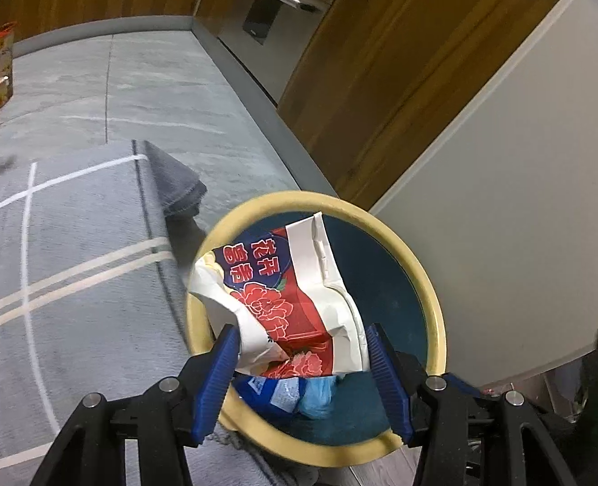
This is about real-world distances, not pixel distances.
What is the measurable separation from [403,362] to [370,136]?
0.473 meters

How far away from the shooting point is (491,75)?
27.2 centimetres

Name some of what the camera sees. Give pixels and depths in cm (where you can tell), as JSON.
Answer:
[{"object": "white cabinet panel", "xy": [532, 203], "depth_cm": 20.6}, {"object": "grey plaid rug", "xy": [50, 293]}, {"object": "bin", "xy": [435, 321], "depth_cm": 26.8}]

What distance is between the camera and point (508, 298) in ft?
0.800

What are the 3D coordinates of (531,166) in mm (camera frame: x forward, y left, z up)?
(198, -232, 83)

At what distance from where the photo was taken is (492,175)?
0.777 ft

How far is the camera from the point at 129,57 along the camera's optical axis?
78.4 centimetres

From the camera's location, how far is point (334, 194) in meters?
0.591

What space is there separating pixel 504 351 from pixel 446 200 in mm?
200

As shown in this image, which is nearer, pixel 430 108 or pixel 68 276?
pixel 68 276

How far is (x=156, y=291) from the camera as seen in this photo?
0.201 meters

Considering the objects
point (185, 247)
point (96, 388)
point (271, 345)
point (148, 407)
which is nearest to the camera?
point (148, 407)

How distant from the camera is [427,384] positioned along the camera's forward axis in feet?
0.223

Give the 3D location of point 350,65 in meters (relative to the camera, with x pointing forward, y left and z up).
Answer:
(0.465, -0.099, 0.357)

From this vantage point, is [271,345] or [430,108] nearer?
[271,345]

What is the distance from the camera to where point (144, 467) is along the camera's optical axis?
3.8 centimetres

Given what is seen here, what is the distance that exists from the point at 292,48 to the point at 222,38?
1.722ft

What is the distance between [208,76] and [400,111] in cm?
80.0
